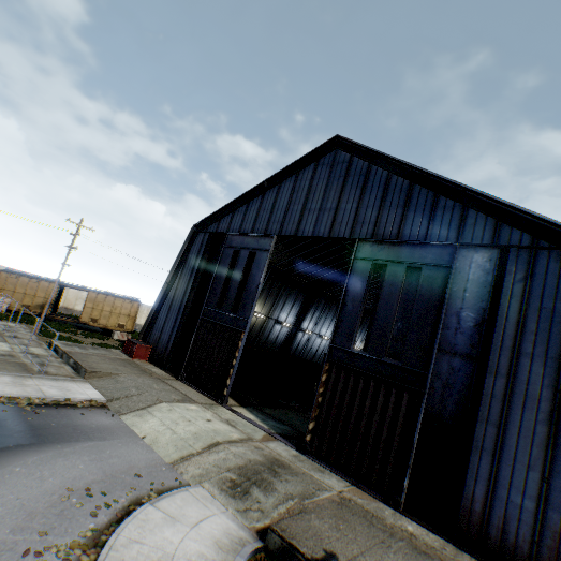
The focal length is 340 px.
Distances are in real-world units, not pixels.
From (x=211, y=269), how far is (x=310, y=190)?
30.9 feet

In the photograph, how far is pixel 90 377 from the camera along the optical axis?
18397 mm

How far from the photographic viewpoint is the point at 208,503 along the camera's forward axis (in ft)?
33.9

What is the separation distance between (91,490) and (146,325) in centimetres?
1868

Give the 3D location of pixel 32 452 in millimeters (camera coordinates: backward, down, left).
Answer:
(-10306, 5245, 7605)

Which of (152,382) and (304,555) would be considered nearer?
(304,555)

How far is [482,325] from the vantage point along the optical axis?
43.8 ft

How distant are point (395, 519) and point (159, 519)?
26.4ft

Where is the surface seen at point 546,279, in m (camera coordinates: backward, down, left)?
(-12.59, -0.06, -9.36)

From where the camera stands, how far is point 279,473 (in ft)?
42.3

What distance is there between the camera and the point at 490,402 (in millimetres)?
12542

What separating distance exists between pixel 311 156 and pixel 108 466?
1884 centimetres

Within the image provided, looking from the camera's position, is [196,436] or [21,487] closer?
[21,487]

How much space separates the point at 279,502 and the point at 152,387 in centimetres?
1057

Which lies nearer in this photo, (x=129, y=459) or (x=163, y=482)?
(x=163, y=482)

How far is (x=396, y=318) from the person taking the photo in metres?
15.4

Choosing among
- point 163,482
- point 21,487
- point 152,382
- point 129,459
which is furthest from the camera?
point 152,382

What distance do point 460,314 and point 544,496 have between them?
6.03 meters

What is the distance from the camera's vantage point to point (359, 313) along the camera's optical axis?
53.5ft

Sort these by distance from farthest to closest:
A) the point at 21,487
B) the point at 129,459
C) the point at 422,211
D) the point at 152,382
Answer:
the point at 152,382 → the point at 422,211 → the point at 129,459 → the point at 21,487

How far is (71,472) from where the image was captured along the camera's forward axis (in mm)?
9940

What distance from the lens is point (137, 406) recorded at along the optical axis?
1630cm

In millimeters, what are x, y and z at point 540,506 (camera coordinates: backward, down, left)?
(-11076, 6898, -7896)
